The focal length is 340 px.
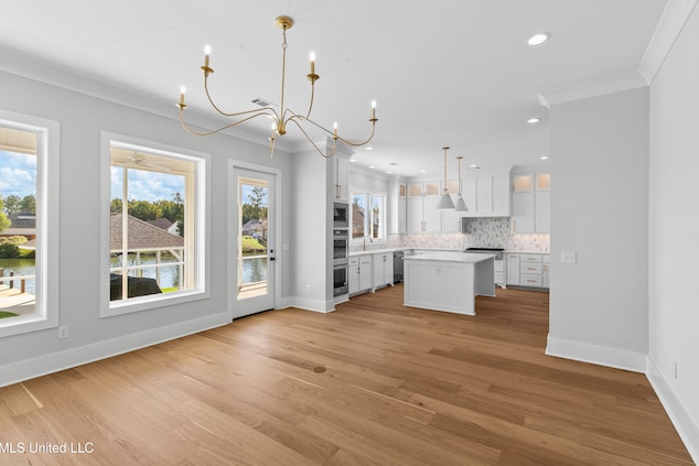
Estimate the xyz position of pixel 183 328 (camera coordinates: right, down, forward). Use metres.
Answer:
(-2.03, 1.18, 4.13)

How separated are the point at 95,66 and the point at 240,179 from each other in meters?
2.16

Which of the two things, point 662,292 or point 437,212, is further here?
point 437,212

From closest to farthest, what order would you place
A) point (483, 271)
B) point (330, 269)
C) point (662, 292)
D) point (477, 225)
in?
1. point (662, 292)
2. point (330, 269)
3. point (483, 271)
4. point (477, 225)

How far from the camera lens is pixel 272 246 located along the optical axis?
5457 millimetres

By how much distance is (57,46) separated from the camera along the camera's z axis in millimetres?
2672

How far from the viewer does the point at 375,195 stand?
854 centimetres

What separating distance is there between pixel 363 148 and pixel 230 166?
2.35 meters

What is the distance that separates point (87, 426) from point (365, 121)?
408 cm

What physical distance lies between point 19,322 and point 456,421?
367 cm

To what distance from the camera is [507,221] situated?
26.5ft

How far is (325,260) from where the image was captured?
538cm

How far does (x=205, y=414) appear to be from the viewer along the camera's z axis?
2.38 meters

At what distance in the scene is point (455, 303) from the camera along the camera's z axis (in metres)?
5.38

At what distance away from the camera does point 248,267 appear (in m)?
5.09

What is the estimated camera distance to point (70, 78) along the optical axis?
3111mm

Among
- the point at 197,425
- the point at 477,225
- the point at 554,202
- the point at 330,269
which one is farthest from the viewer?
the point at 477,225

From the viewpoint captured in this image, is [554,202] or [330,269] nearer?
[554,202]

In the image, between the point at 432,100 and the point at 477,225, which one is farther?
the point at 477,225

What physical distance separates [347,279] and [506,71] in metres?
4.20

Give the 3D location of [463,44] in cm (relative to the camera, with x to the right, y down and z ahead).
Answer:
(88, -146, 261)

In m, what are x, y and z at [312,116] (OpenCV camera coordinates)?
(-0.46, -1.47, 4.26)

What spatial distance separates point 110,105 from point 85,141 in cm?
48
